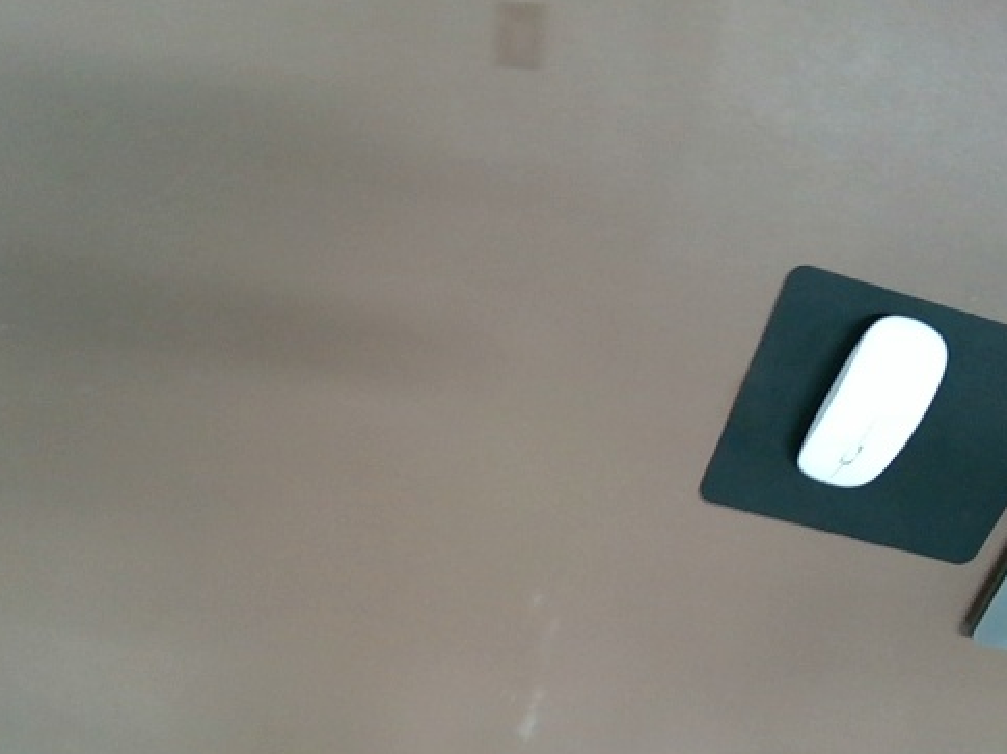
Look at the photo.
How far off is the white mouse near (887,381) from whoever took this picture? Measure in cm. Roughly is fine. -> about 47 cm
